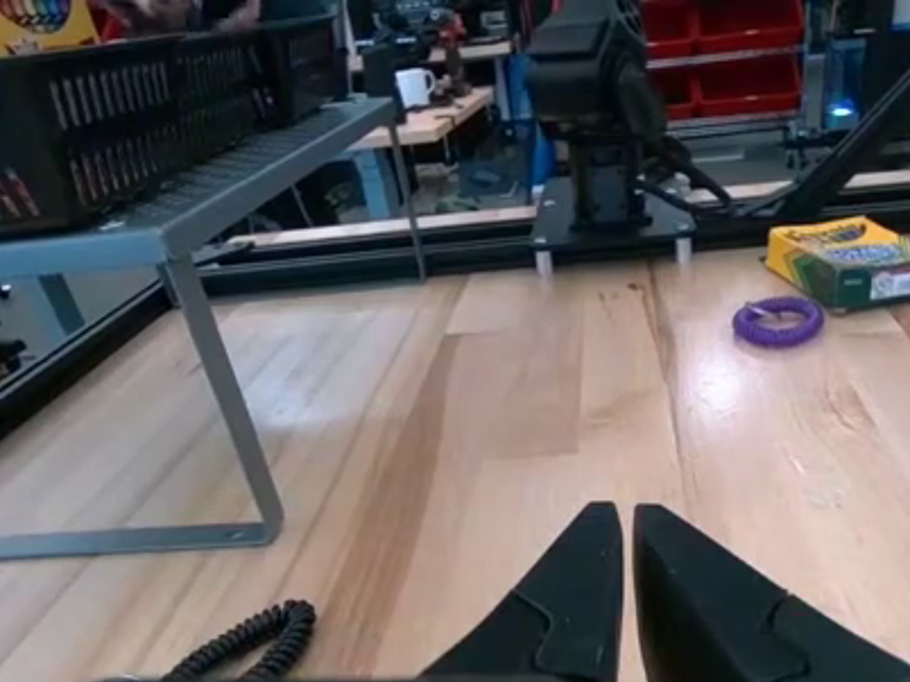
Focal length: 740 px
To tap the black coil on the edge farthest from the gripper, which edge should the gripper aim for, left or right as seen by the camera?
left
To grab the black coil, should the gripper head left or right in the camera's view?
left
